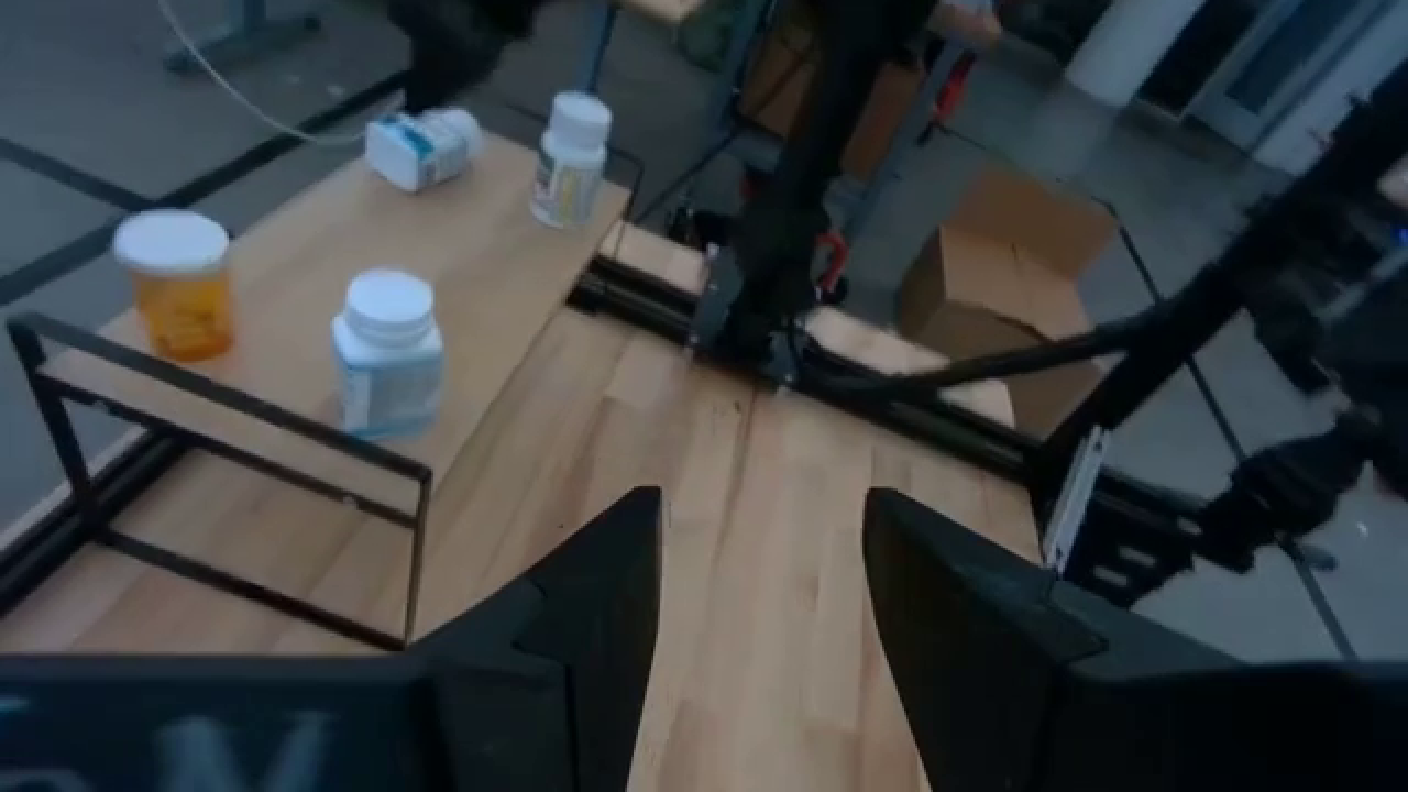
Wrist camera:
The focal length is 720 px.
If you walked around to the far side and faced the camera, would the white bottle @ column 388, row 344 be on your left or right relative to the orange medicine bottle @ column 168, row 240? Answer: Left
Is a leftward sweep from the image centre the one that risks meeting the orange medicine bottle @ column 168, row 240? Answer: Yes
